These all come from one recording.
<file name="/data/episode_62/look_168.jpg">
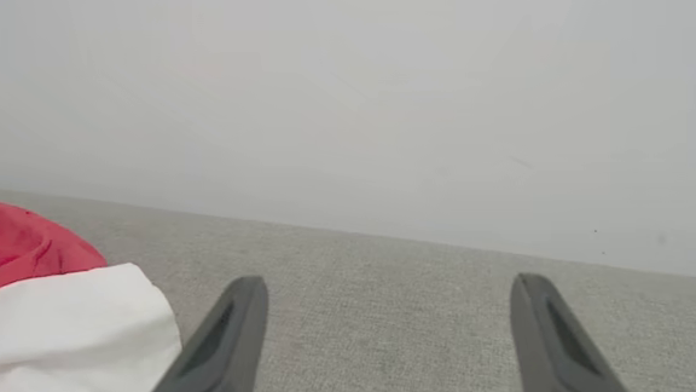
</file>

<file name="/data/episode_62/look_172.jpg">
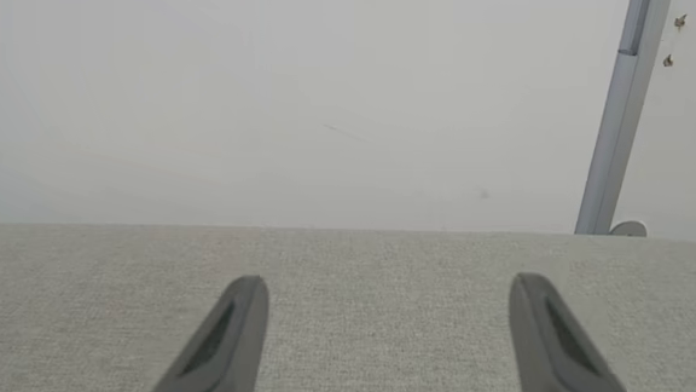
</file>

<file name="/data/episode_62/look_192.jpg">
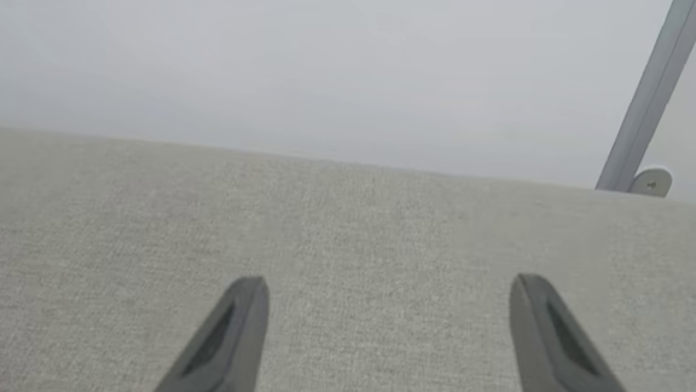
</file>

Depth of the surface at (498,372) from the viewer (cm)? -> 28.8
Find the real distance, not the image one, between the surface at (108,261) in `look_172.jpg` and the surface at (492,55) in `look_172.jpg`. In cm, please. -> 35.9
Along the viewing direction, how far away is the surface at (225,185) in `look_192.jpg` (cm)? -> 39.1
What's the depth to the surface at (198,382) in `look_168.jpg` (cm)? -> 8.3
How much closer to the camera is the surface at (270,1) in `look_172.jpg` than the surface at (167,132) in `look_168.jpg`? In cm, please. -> 13.2
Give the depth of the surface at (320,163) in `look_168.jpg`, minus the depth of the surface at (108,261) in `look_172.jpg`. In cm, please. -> 24.6
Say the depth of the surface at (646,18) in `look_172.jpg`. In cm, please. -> 55.7
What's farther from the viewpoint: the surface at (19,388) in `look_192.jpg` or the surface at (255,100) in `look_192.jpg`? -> surface at (255,100) in `look_192.jpg`
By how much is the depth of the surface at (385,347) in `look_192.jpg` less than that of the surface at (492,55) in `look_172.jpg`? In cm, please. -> 23.9
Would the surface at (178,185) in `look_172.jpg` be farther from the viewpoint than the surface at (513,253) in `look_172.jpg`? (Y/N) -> Y
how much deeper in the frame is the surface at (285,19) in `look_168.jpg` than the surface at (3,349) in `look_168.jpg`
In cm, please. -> 34.0
